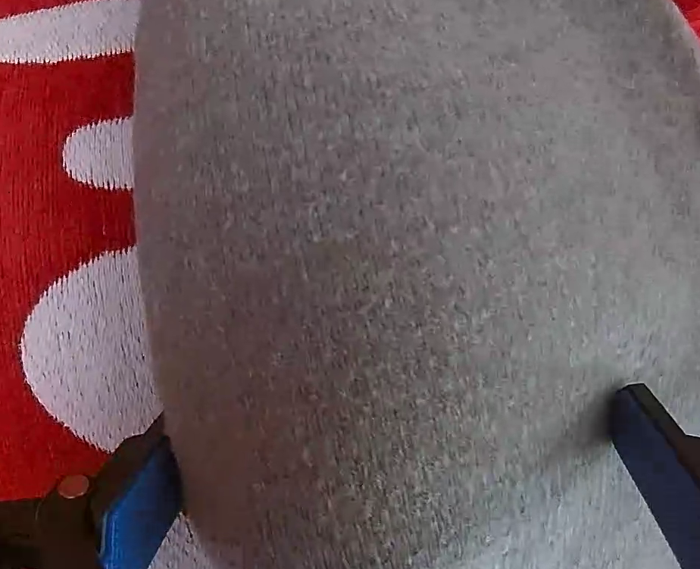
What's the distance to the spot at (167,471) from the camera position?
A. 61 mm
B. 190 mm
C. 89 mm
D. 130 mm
C. 89 mm
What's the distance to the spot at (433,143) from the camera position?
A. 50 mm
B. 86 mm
B. 86 mm
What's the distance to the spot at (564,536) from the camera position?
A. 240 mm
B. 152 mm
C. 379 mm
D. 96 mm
D. 96 mm
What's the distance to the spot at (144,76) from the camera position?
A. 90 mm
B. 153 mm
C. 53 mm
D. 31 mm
A. 90 mm
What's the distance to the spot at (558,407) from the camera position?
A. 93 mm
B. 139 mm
A. 93 mm
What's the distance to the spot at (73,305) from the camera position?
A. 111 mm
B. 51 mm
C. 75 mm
A. 111 mm
